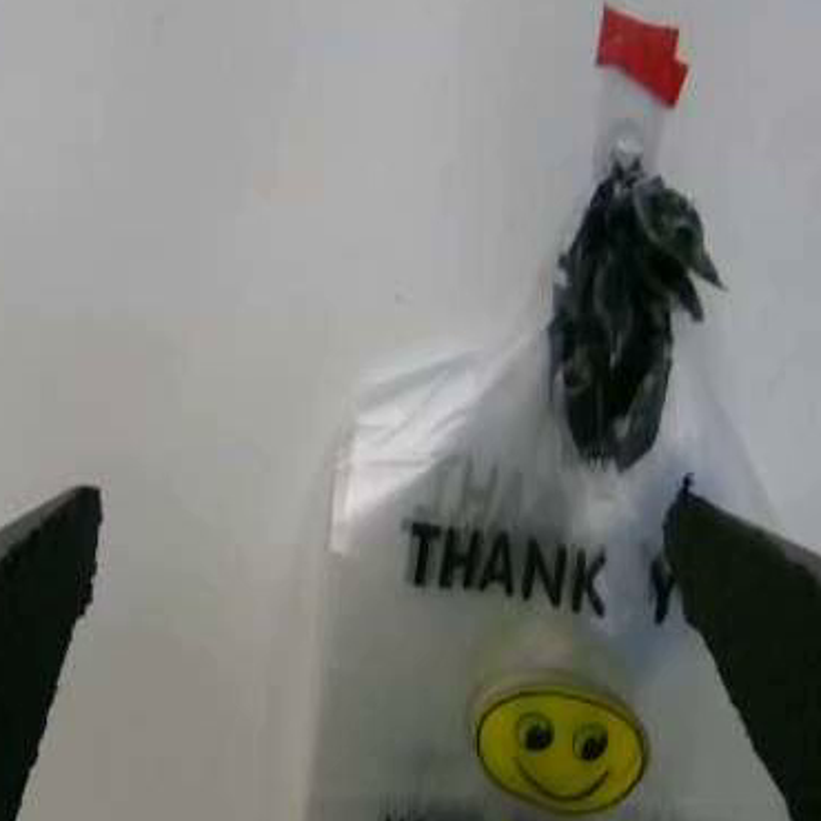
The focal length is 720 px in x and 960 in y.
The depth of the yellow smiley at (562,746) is 44.8cm.
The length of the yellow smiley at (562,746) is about 10.7cm.
